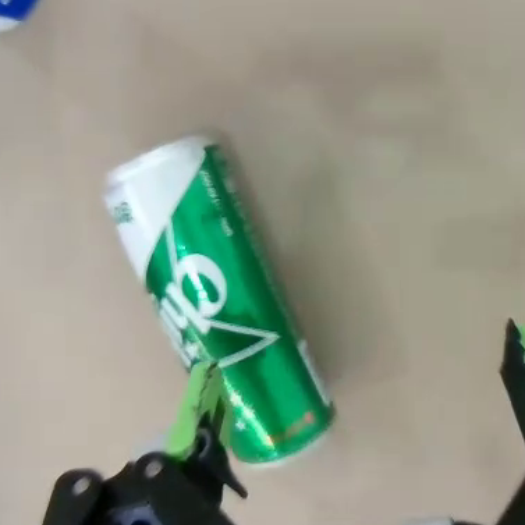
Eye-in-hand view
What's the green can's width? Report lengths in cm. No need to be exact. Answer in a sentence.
I'd estimate 5 centimeters.
